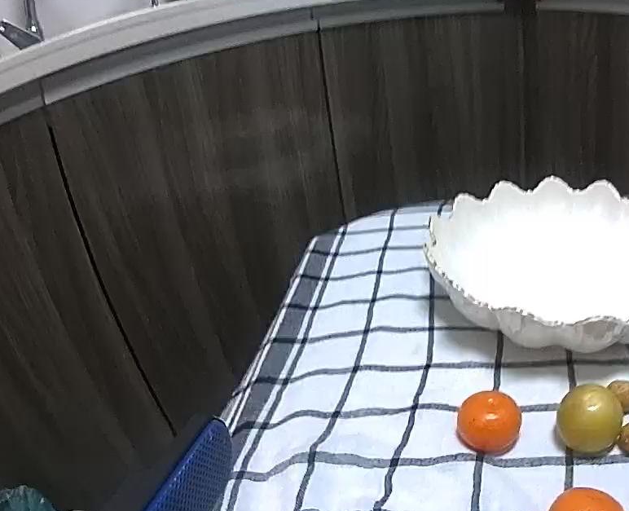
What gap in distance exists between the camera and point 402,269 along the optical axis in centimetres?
55.3

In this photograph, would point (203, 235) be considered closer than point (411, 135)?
Yes

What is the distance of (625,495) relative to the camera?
246 millimetres

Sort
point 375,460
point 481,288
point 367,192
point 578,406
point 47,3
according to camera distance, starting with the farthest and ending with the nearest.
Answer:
point 47,3 > point 367,192 > point 481,288 > point 375,460 > point 578,406

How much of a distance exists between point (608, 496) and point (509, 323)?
0.157 meters

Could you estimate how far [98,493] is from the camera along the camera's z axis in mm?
748

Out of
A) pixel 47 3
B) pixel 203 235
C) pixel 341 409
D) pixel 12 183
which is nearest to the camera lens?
pixel 341 409

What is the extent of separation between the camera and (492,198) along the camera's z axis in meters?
0.544

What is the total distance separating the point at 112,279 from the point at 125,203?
108 millimetres

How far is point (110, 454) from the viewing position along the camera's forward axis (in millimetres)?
741

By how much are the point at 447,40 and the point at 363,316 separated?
55.7 cm

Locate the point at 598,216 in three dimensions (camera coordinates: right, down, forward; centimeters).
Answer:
(32.0, -4.8, 50.4)

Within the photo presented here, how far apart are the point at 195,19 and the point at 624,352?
61.3cm

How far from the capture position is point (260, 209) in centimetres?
74.2

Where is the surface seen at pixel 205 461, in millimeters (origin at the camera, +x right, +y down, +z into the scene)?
(-25, 42, 98)

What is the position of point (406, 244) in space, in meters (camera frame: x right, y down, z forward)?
(0.112, -0.013, 0.600)

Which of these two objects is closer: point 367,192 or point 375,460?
point 375,460

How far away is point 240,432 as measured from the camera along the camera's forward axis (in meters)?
0.376

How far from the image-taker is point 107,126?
0.597 m

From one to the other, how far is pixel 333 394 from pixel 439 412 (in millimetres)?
89

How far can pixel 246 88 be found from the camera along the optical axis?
668 millimetres

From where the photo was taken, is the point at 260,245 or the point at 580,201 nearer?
the point at 580,201

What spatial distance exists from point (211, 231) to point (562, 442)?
21.65 inches
